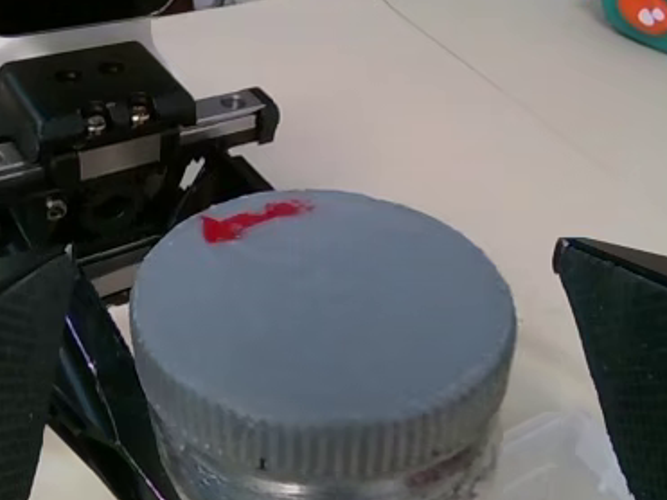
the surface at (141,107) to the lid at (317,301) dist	0.08 m
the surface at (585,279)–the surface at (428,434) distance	0.04 m
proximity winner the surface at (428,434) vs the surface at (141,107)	The surface at (428,434)
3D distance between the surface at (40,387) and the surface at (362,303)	0.04 m
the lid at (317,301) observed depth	0.09 m
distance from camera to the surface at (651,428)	0.08 m
